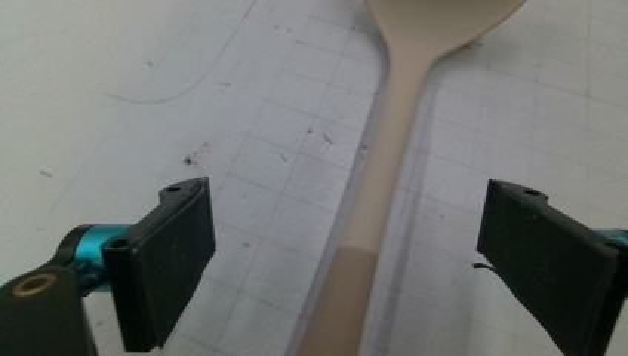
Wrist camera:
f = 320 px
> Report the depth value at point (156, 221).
about 0.068 m
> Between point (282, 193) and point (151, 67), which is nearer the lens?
point (282, 193)
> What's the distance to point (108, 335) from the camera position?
about 0.093 m
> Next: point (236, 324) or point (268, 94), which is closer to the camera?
point (236, 324)
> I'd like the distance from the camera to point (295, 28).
about 0.167 m
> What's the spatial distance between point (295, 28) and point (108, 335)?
about 0.153 m
